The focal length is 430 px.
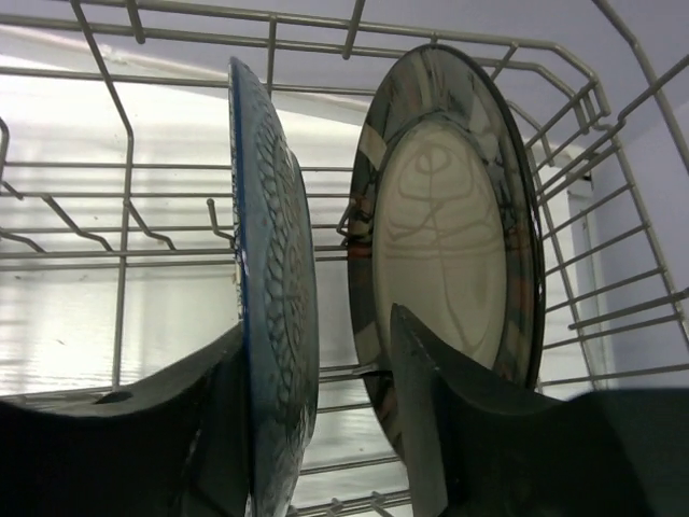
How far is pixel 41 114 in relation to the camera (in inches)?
14.21

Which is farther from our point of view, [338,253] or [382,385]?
[338,253]

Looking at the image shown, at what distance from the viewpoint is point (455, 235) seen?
20.2 centimetres

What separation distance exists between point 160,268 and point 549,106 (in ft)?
1.315

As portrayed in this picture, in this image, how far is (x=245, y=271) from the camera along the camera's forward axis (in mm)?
109

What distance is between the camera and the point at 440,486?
7.4 cm

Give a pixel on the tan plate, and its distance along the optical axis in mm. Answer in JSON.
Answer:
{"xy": [452, 248], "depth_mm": 206}

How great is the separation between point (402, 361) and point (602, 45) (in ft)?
1.230

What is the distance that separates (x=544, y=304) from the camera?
136 millimetres

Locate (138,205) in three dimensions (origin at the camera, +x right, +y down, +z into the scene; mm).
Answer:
(-175, -47, 355)

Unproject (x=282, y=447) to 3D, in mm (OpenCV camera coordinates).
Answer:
(-17, 50, 115)

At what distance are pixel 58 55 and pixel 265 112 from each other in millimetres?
365

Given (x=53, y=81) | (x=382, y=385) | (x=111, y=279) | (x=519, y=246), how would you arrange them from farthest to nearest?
(x=53, y=81) → (x=111, y=279) → (x=382, y=385) → (x=519, y=246)

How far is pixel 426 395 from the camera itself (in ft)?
0.284

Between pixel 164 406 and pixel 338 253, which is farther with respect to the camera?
pixel 338 253

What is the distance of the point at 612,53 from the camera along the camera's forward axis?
364 mm

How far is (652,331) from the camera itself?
16.28 inches

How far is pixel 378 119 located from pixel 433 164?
0.227 ft
